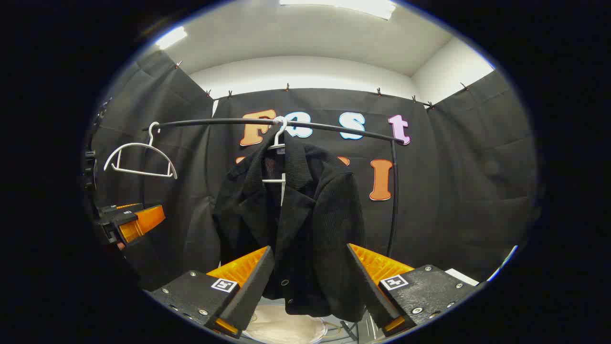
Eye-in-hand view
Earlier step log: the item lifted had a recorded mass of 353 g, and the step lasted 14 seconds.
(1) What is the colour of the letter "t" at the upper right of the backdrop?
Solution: Pink or light purple
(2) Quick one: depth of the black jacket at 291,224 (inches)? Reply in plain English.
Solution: I'd estimate 11.2 in.
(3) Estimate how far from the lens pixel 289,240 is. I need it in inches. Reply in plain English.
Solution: It's 11.1 in away.
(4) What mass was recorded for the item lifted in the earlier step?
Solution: The recorded mass of the item was 353 g.
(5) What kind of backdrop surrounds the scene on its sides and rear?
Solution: Dark fabric curtains
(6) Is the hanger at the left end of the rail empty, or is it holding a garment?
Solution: The hanger at the left end of the rail is empty.
